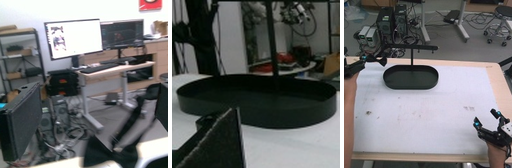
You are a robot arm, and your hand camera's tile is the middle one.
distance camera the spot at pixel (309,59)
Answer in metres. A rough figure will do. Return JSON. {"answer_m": 3.4}
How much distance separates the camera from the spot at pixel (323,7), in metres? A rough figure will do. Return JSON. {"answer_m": 3.4}
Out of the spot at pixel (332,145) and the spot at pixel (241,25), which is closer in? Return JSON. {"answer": "spot at pixel (332,145)"}
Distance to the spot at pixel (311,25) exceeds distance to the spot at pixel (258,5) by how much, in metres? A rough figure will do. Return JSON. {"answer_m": 0.6}
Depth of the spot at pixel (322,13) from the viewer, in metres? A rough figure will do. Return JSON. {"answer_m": 3.4}
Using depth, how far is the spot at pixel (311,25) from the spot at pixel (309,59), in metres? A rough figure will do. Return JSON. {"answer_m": 0.4}
